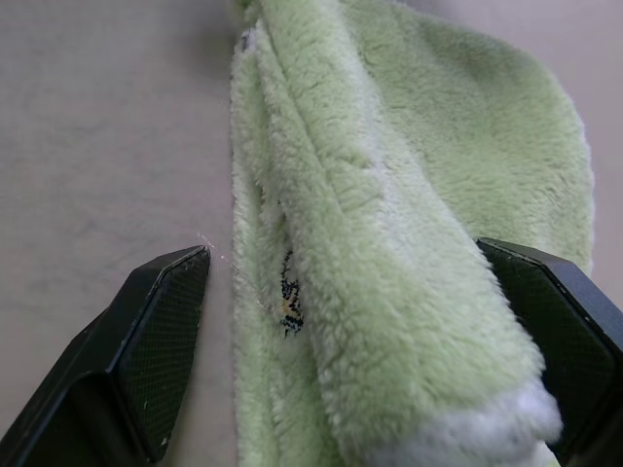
How far does the camera sit from pixel 420,217? Tell me briefly. Answer: In this image, the depth of pixel 420,217 is roughly 7.3 cm.
How far away from the viewer does pixel 91,156 sit? Tell me briefly. Answer: Measured from the camera, pixel 91,156 is 9.8 cm away.
Depth to pixel 531,446, please. Tell me briefly. Answer: Pixel 531,446 is at a depth of 5.6 cm.
Could you check if pixel 43,99 is closer to the camera than 20 cm? Return a boolean. Answer: true
How far do you reckon pixel 475,210 is from pixel 195,231? Tell me briefly. Answer: Between pixel 475,210 and pixel 195,231, the distance is 7.5 cm.
In this picture, how far from the camera is pixel 195,231? Tell me briefly. Answer: Pixel 195,231 has a depth from the camera of 10.2 cm.
Give me the depth of pixel 475,210. Tell me briefly. Answer: The distance from the camera to pixel 475,210 is 10.3 cm.
Could you work out the distance between pixel 531,446 and pixel 492,142? Tell me briefly. Answer: The Euclidean distance from pixel 531,446 to pixel 492,142 measures 8.1 cm.
